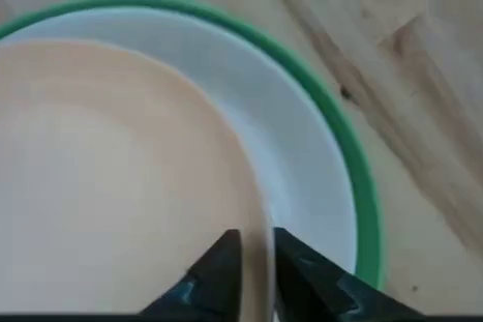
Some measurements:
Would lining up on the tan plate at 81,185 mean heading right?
No

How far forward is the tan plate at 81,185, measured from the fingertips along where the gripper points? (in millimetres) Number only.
33

